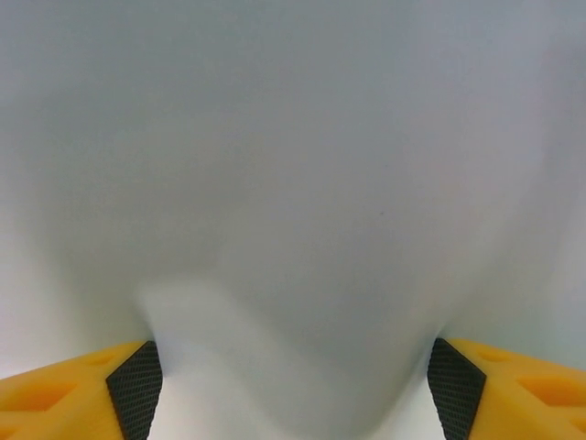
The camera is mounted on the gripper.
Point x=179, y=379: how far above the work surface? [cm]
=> 0.0 cm
